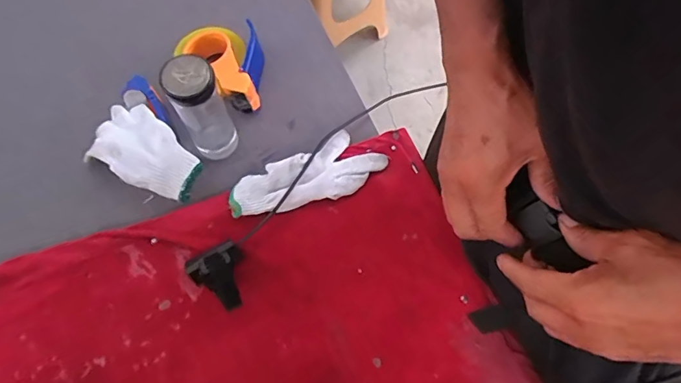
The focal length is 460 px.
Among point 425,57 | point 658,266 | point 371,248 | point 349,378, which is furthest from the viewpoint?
point 425,57

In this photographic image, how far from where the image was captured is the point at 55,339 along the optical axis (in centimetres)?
60.2

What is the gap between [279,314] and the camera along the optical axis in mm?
609

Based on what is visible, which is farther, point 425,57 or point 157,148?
point 425,57

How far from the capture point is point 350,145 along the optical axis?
0.722 meters

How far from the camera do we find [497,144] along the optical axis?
33.4 centimetres

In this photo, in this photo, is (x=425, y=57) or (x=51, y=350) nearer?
(x=51, y=350)

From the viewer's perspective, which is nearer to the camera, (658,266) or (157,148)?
(658,266)

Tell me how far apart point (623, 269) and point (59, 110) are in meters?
1.349

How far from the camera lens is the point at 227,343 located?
59.3 cm

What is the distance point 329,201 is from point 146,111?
0.312 m

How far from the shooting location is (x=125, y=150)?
2.165ft

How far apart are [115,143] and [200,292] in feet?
0.804

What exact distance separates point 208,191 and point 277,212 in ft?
0.389

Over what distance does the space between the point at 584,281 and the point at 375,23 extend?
1.564 meters

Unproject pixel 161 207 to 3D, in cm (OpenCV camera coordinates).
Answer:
(-25.9, 2.3, 68.1)

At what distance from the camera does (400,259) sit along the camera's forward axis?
637 mm

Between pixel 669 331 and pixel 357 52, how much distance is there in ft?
5.148

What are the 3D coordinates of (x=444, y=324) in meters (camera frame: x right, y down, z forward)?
(0.135, 0.173, 0.597)

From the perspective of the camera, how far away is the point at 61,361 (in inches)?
23.29

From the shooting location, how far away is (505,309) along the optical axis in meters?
0.466

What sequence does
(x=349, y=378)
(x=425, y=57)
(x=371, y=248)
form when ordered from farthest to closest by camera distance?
(x=425, y=57) → (x=371, y=248) → (x=349, y=378)

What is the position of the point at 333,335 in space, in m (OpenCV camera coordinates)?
(-0.008, 0.185, 0.597)
